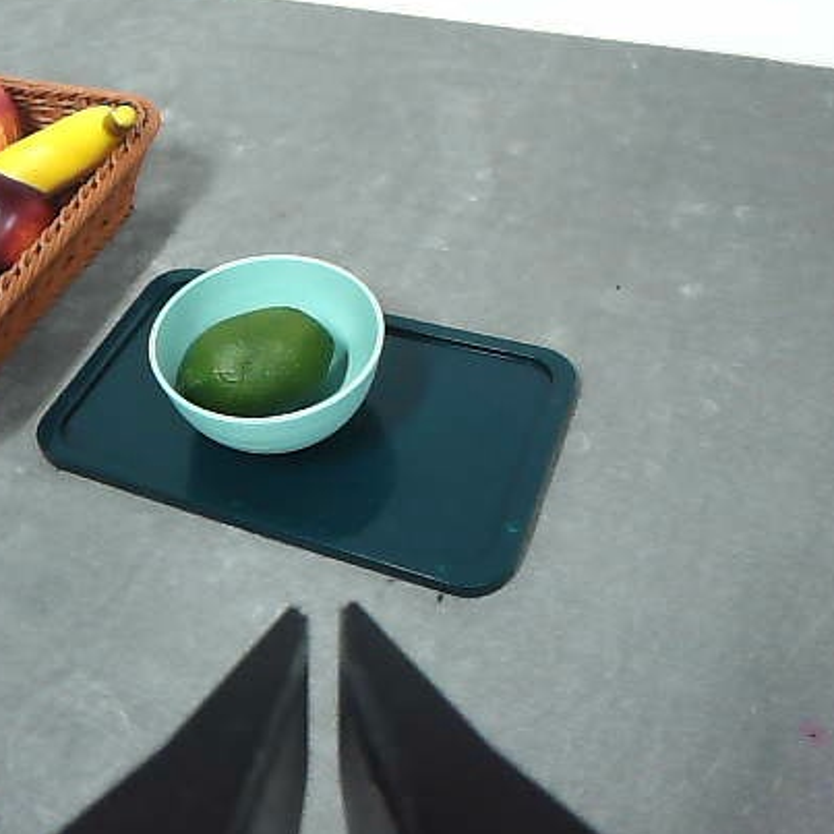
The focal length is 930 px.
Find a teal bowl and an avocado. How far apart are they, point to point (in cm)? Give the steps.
Teal bowl: pixel (313, 286), depth: about 50.3 cm
Avocado: pixel (257, 363), depth: about 46.8 cm
Difference across the image: about 5.2 cm
Depth difference = 50.3 - 46.8 = 3.5 cm
Distance = sqrt(difference across the image^2 + depth difference^2) = sqrt(5.2^2 + 3.5^2) = 6.3 cm
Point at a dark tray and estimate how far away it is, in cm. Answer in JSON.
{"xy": [423, 493], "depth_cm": 47.0}
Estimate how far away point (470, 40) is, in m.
0.77
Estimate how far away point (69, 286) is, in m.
0.60
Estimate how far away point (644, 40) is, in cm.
75.1
